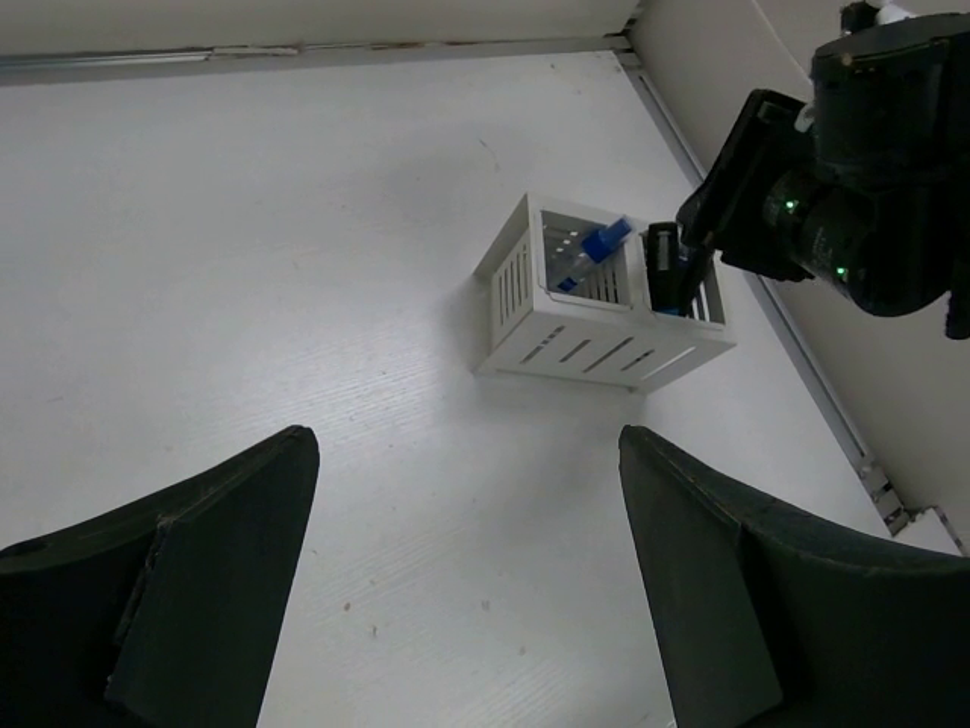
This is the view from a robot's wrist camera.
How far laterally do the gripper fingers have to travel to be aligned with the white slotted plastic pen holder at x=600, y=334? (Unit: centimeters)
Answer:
Right by 9.4cm
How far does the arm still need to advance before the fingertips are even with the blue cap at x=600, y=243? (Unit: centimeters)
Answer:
30.1cm
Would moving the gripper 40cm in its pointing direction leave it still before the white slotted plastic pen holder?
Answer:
No
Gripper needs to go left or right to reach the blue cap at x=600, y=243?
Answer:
Right
